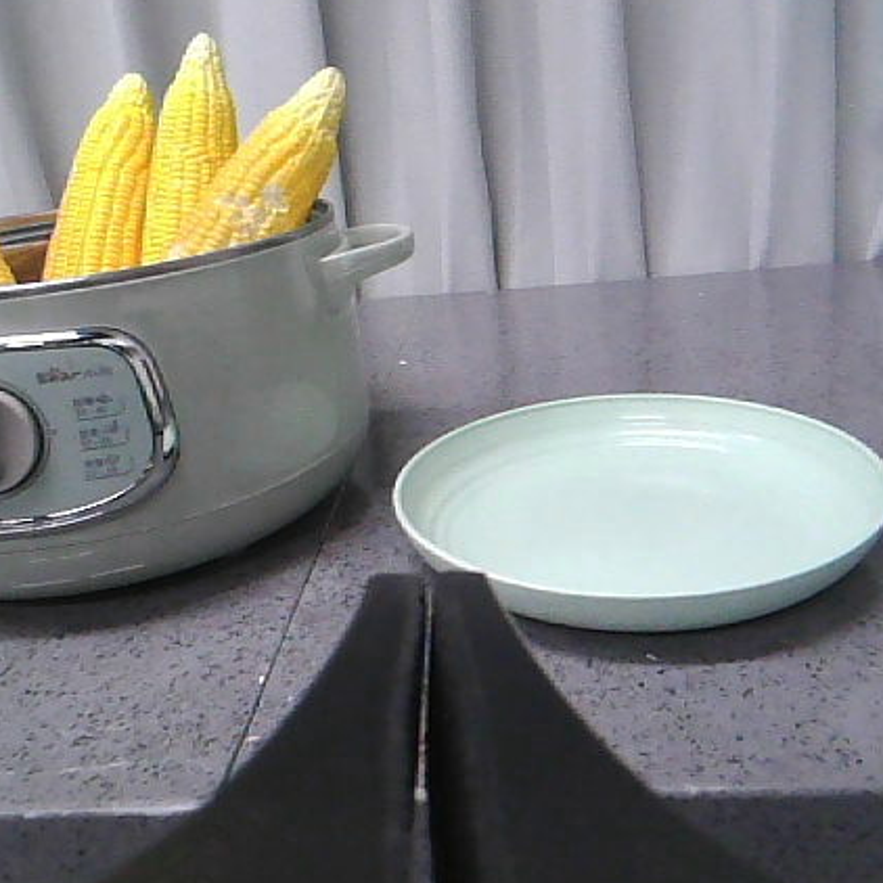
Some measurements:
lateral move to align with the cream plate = 80 mm to the right.
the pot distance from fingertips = 289 mm.
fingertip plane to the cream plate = 295 mm.
